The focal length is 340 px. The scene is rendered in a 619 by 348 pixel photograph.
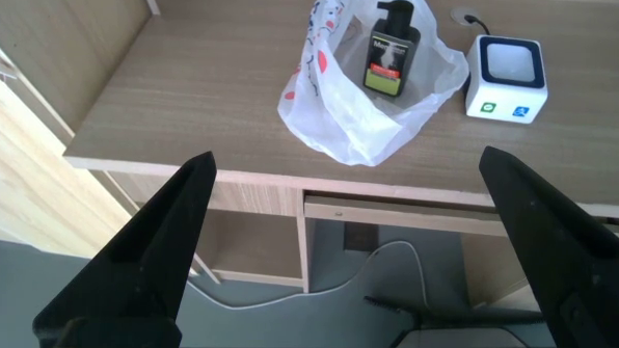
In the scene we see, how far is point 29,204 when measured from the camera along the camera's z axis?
0.723m

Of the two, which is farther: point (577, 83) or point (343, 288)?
point (343, 288)

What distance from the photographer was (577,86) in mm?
534

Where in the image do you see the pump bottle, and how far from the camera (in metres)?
(391, 58), 0.461 metres

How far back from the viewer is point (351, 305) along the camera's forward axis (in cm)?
99.8

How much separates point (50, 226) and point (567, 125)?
3.479 ft

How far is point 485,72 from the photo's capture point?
0.462 m

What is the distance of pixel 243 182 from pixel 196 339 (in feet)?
2.348

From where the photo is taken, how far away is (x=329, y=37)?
423 millimetres

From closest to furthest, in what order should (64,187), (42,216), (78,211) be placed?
1. (64,187)
2. (78,211)
3. (42,216)

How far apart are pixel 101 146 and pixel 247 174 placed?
20.1 cm

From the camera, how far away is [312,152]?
0.453 m

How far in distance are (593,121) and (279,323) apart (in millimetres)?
851

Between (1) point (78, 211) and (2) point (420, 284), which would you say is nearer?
(1) point (78, 211)

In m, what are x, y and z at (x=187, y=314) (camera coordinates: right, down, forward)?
(-0.354, 0.405, 1.000)

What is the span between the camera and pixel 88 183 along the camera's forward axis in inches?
23.36

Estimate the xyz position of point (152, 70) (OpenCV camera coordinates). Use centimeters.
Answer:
(-24.7, -16.2, 54.2)

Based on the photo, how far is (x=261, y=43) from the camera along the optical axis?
58.3 cm
